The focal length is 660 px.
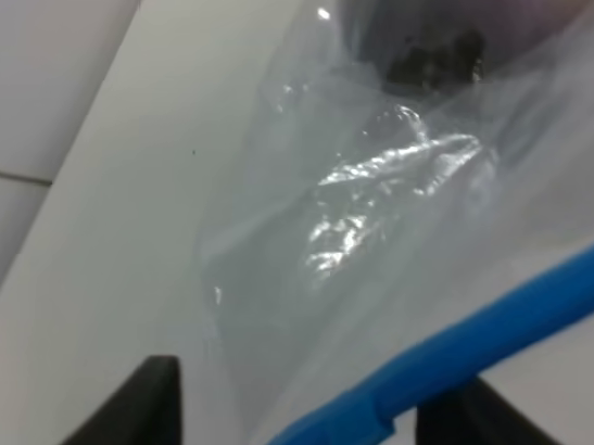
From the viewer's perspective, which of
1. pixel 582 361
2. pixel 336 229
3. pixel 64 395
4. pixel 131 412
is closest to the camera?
pixel 131 412

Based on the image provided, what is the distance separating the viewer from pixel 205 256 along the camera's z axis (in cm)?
23.9

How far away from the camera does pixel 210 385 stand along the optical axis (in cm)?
23.2

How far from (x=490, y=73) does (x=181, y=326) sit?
0.136 metres

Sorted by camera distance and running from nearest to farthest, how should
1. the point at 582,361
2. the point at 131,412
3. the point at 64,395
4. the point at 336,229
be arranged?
the point at 131,412 → the point at 582,361 → the point at 336,229 → the point at 64,395

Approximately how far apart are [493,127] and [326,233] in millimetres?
61

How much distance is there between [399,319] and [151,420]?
120 millimetres

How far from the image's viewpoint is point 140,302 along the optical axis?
0.828ft

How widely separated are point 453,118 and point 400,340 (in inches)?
2.77

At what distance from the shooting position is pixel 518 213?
192 millimetres

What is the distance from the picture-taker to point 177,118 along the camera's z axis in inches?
9.99

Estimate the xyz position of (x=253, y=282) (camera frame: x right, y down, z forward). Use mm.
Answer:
(-15, 21, 228)

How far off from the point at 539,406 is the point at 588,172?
0.065 meters

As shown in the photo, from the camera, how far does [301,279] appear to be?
0.714 ft

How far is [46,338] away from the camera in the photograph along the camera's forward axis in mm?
275

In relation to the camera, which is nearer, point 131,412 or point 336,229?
point 131,412

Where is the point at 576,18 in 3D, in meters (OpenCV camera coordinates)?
(0.078, -0.057, 0.190)

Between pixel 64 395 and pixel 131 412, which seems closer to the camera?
pixel 131 412

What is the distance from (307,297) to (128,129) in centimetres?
10.7

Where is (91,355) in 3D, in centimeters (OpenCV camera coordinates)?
(-8.2, 5.3, 26.1)

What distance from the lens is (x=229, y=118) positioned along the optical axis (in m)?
0.242

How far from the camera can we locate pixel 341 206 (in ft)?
0.711

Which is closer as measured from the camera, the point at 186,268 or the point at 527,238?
the point at 527,238
